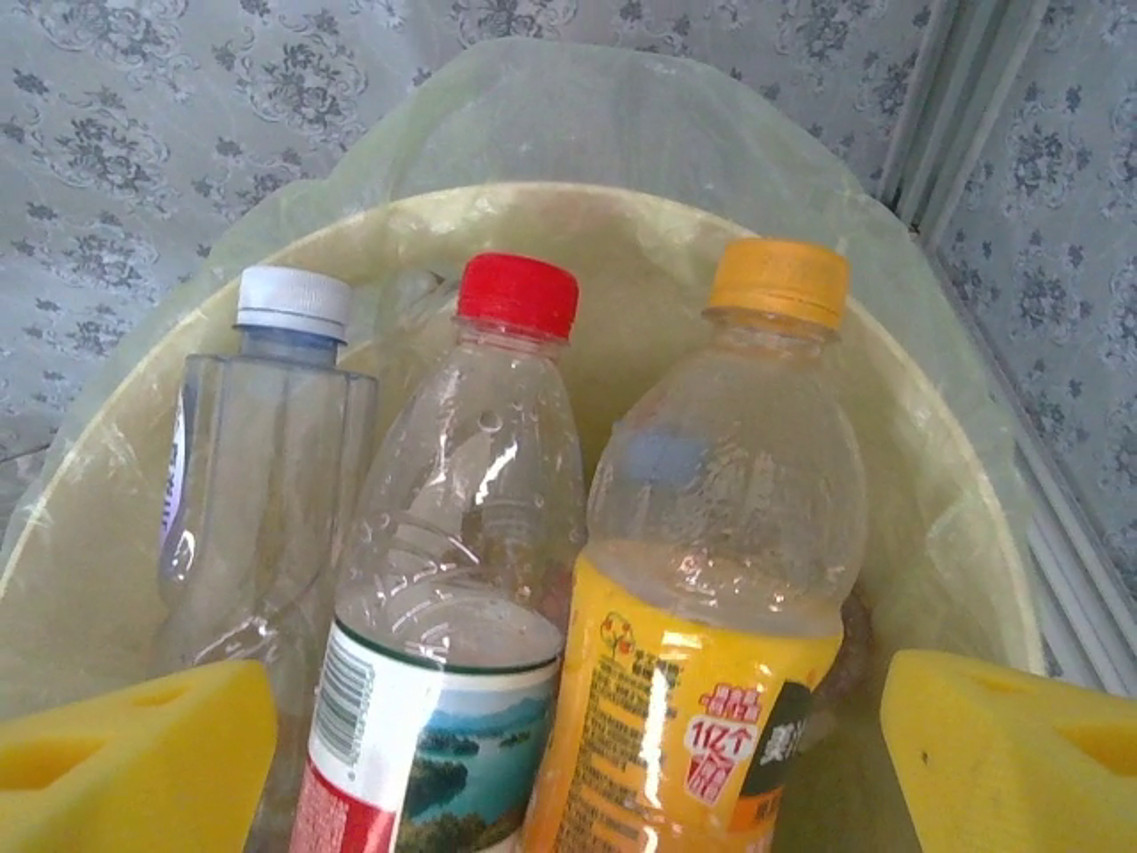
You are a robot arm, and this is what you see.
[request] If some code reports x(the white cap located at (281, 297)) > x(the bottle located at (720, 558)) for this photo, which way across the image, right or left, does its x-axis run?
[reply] Left
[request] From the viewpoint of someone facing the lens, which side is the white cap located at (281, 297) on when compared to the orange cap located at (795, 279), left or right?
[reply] Right
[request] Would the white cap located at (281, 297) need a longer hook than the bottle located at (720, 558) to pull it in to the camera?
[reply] Yes
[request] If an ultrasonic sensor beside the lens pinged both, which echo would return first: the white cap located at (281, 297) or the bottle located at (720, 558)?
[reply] The bottle
